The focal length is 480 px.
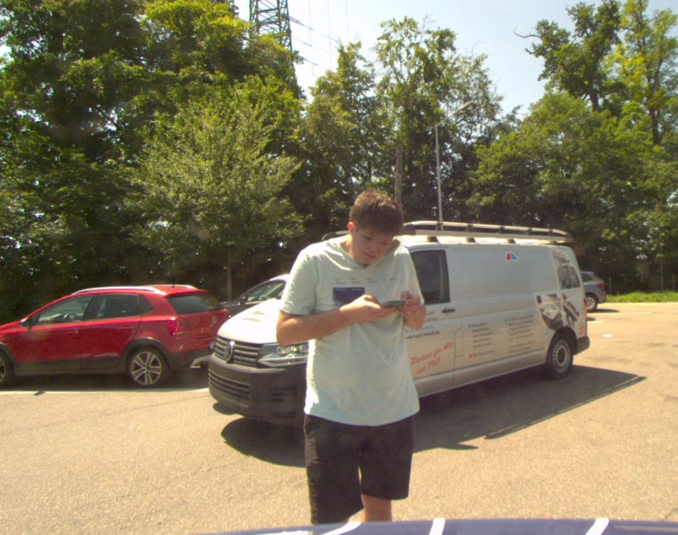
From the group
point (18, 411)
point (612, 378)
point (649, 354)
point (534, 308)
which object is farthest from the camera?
point (649, 354)

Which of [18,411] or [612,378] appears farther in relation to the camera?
[18,411]

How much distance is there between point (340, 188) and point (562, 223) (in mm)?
12804

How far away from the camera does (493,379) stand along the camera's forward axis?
5345 millimetres

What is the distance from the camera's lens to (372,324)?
1.93 metres

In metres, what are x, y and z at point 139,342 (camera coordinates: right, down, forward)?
(-2.65, 1.07, 7.56)

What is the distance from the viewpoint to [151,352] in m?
7.41

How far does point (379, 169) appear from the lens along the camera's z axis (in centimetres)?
2888

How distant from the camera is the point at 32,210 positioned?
22.6m

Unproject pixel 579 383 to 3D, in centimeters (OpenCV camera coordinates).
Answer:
(357, 170, 643)

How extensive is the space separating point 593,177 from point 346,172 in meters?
15.3

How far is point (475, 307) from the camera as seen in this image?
5248mm

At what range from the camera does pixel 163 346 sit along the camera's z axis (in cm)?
753

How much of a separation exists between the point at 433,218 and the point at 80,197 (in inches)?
791

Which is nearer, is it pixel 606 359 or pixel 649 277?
pixel 606 359

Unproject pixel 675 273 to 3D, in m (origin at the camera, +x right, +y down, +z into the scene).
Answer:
(23.06, 0.32, 28.75)

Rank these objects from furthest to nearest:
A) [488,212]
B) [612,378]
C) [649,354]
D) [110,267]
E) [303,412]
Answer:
[488,212]
[110,267]
[649,354]
[612,378]
[303,412]

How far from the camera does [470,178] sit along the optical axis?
26296mm

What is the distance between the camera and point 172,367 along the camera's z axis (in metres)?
7.39

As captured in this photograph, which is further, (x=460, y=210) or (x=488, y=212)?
(x=460, y=210)

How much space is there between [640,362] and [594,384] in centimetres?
181

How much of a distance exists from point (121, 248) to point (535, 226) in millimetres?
21359

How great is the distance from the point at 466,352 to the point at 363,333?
3439 millimetres
